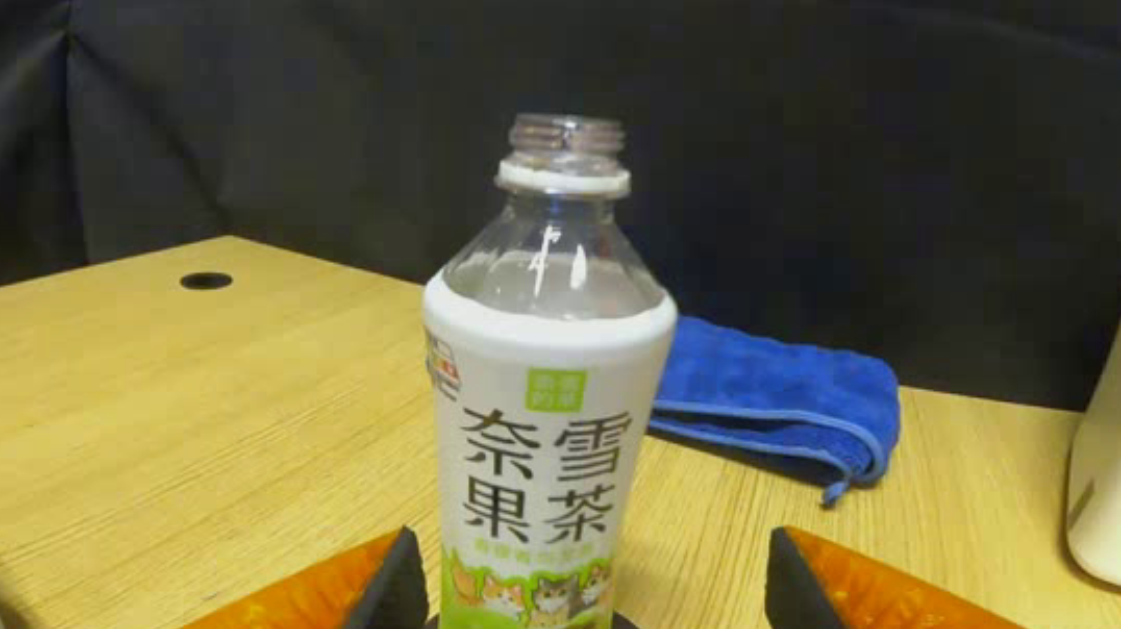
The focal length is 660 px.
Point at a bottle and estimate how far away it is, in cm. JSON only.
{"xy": [551, 311], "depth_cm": 11.2}
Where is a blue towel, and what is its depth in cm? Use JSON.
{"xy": [755, 394], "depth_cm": 29.7}
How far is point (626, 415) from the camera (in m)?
0.119
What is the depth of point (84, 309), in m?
0.393
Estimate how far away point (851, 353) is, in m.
0.361
